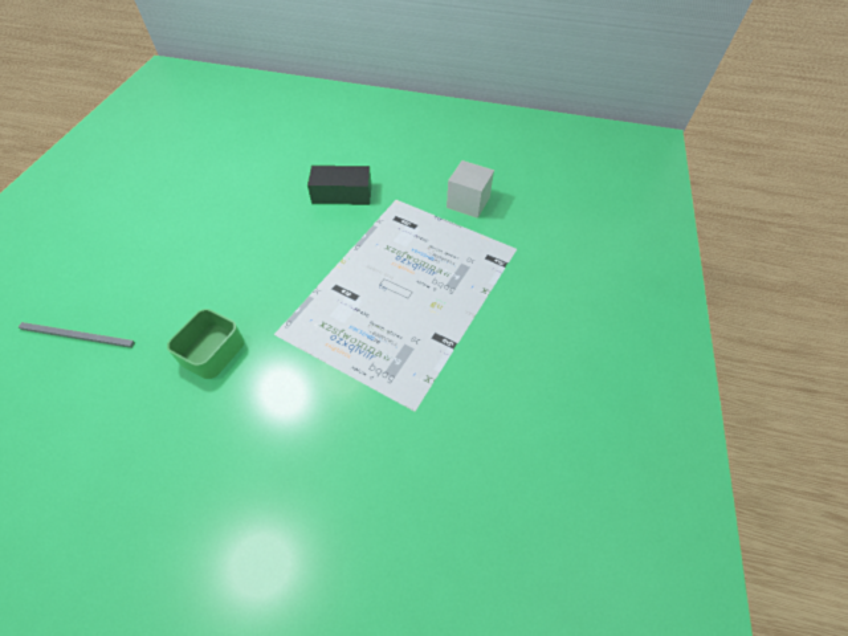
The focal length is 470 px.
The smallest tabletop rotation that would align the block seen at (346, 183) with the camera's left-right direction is 0 deg.
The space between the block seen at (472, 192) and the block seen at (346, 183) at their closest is 12.1cm.
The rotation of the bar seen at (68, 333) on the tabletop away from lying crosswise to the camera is 10 deg.
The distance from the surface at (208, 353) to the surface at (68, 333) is 18.3cm.
